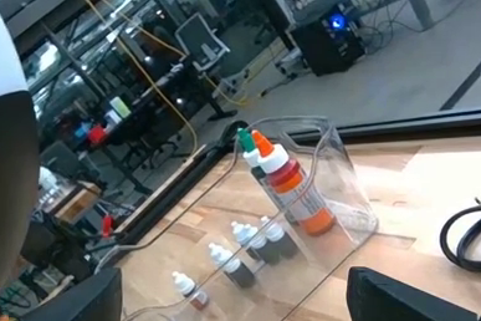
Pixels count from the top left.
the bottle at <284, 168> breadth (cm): 3
